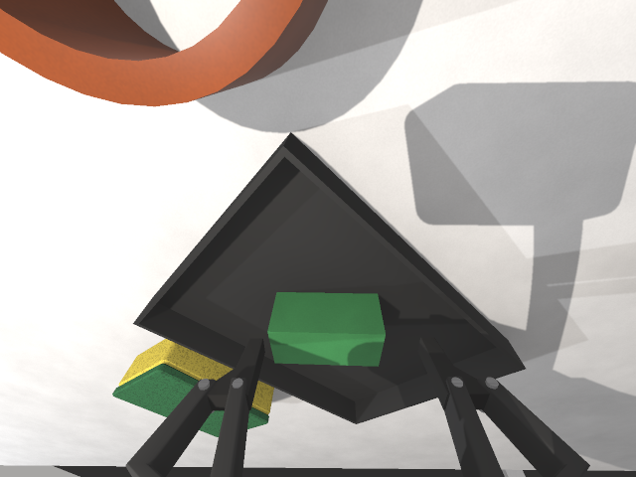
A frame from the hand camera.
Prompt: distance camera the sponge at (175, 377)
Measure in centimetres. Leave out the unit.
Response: 17.4

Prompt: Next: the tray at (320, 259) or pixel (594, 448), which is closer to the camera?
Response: tray at (320, 259)

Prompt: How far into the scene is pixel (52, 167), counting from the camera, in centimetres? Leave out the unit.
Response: 12.2

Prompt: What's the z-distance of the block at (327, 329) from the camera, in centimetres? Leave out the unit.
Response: 13.9

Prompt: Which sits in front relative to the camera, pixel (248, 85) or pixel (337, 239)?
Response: pixel (248, 85)

